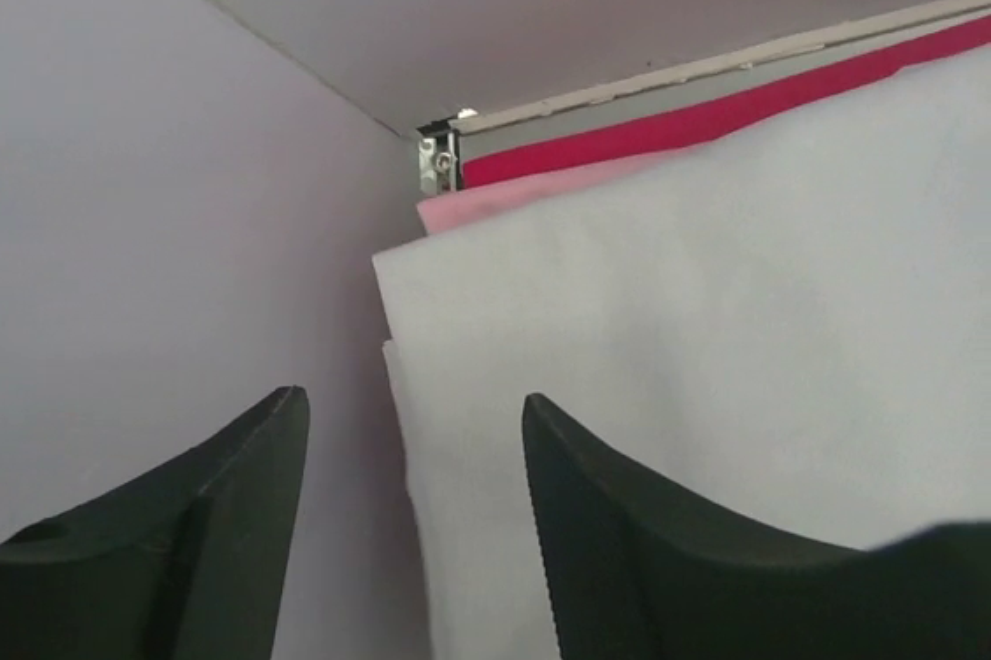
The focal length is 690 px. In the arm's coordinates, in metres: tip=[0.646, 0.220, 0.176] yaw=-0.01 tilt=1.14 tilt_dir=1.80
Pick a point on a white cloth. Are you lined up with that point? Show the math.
White cloth: pixel (758, 313)
Where the gripper would land if lowered vertically: (524, 421)
Gap right in the image: about 0.070 m
Gap up in the image: about 0.028 m
Image right, in the arm's axes = (cos(yaw), sin(yaw)) = (cos(-0.01), sin(-0.01)) = (1.000, -0.010)
Image up, in the arm's axes = (-sin(yaw), cos(yaw)) = (0.010, 1.000)
Move = gap right * image right + gap up * image up = 0.070 * (1.000, -0.010) + 0.028 * (0.010, 1.000) = (0.070, 0.027) m
Goal = tip + move = (0.646, 0.220) + (0.070, 0.027) = (0.716, 0.247) m
Length of the move = sqrt(0.070^2 + 0.027^2) = 0.075 m
Lined up (within 0.02 m)? 0.075 >= 0.02, so no
